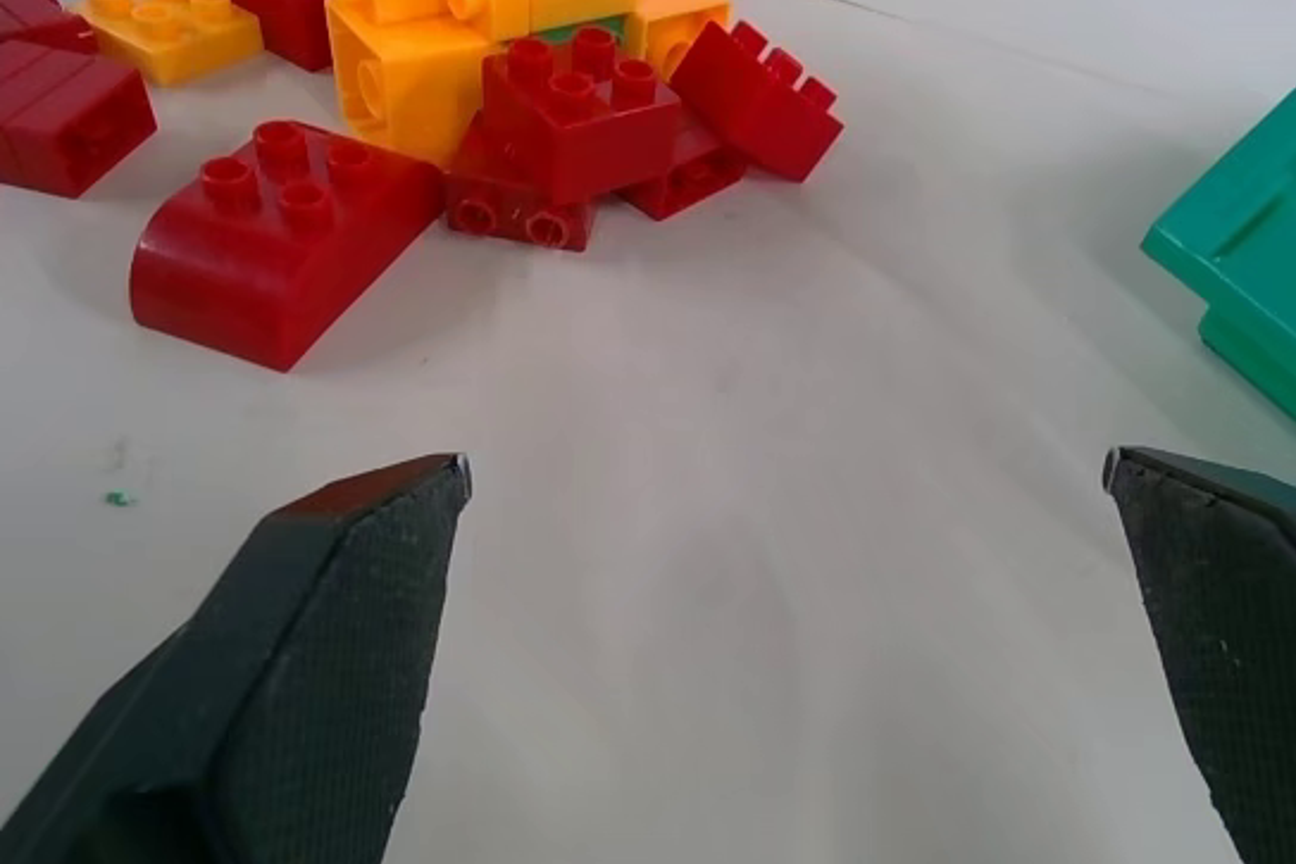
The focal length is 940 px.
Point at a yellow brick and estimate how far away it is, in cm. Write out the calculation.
Pixel: (177, 32)
Endpoints: (100, 42), (233, 7)
Span in the image = sqrt((233 - 100)^2 + (42 - 7)^2) = 138 px
Actual span: about 3.0 cm
Depth = focal length * actual span / span in the image = 940 * 3.0 / 138 = 20.4 cm
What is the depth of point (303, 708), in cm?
6.6
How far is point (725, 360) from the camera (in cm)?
18.9
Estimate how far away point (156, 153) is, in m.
0.207
